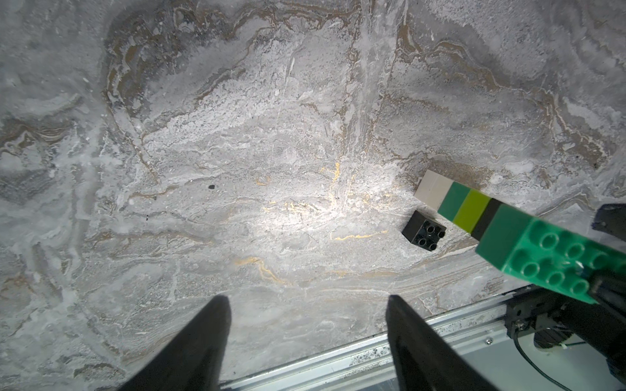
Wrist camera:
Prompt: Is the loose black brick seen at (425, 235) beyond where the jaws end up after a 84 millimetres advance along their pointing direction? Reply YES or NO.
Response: YES

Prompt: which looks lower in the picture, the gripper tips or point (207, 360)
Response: Point (207, 360) is lower in the picture.

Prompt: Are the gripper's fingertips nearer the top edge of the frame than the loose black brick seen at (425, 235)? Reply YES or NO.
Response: NO.

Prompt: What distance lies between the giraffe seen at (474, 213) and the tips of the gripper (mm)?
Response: Around 146 millimetres to the giraffe seen at (474, 213).

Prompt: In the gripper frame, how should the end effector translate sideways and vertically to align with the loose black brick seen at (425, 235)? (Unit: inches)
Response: The gripper should go 5.1 inches to the right and 2.6 inches down.

